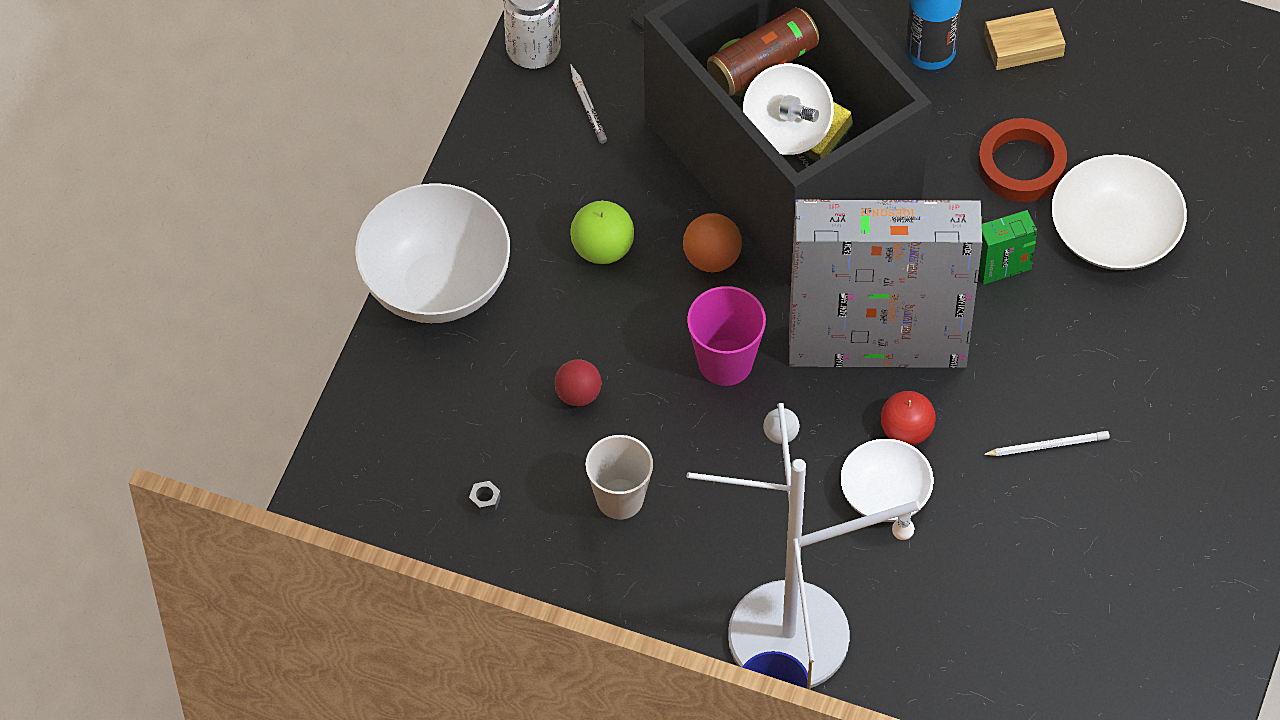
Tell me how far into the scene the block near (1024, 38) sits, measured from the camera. Approx. 5.03 m.
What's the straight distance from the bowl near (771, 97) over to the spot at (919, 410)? Approx. 0.42 m.
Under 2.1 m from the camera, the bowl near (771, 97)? No.
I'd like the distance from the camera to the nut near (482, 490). Approx. 4.73 m.
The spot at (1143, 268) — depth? Approx. 4.89 m.
